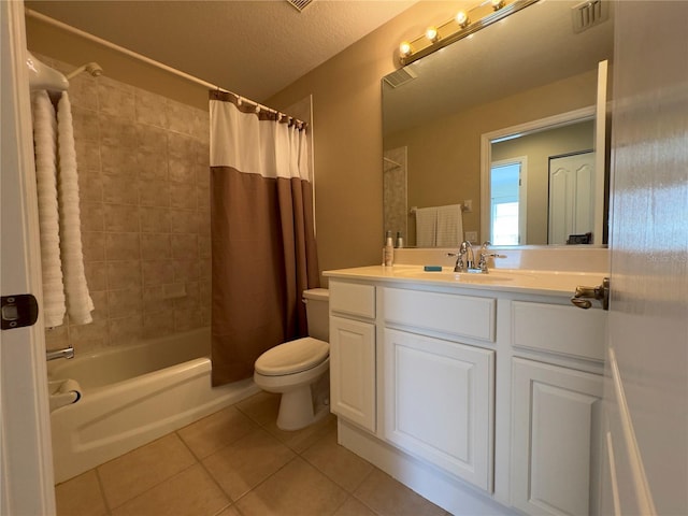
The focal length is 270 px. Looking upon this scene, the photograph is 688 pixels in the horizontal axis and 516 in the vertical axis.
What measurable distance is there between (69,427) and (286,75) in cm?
244

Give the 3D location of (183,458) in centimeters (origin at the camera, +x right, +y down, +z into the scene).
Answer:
(-77, 96, 132)

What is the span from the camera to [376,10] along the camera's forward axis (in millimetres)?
1563

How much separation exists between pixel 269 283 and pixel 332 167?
95 cm

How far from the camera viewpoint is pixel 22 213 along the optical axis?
492mm

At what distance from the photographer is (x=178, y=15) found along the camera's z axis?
5.13ft

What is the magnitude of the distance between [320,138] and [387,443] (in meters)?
1.94

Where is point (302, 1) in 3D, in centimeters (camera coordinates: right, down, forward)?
(-23, -139, 149)

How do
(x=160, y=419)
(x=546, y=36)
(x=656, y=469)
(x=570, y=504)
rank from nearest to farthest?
(x=656, y=469) < (x=570, y=504) < (x=546, y=36) < (x=160, y=419)

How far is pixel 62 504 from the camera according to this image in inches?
42.3

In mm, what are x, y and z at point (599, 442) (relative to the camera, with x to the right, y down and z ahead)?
(662, 478, 713)

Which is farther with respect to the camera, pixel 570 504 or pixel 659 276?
pixel 570 504

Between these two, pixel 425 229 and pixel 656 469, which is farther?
pixel 425 229

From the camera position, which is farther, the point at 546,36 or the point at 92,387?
the point at 92,387

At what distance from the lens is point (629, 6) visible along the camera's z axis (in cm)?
40

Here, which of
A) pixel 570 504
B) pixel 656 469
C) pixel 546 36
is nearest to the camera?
pixel 656 469

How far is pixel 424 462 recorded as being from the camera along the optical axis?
43.6 inches

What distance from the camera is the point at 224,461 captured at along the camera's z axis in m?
1.30

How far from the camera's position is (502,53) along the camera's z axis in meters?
1.29

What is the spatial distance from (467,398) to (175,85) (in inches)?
107

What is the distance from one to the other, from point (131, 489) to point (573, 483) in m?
1.61

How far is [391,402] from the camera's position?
1134 millimetres

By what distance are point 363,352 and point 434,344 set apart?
333mm
